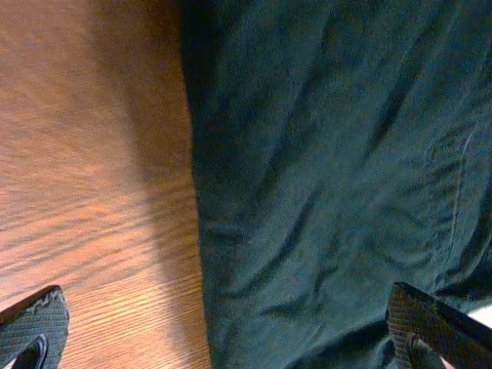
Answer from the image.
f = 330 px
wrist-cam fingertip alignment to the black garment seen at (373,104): 0.077 meters right; 0.034 meters up
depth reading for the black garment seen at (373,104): 0.176 meters
